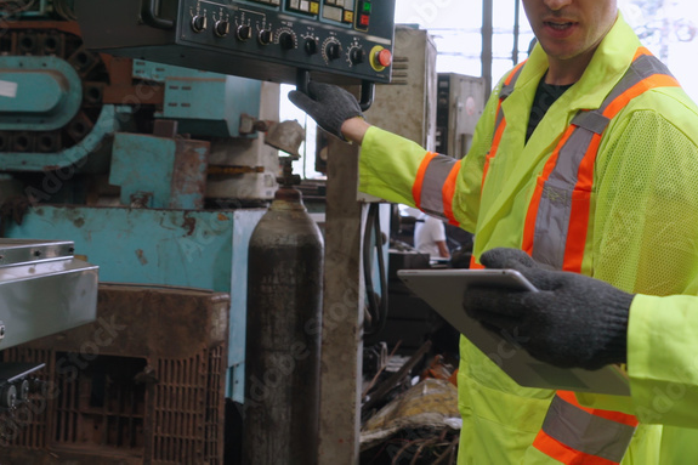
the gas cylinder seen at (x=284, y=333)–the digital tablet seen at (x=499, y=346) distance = 1.65 metres
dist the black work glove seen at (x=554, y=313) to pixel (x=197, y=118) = 2.03 metres
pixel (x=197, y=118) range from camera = 3.00 metres
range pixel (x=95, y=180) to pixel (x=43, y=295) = 1.74 metres
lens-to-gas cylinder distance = 2.75 metres
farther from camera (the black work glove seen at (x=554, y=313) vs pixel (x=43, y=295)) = Pixel (x=43, y=295)
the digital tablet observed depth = 1.16 metres
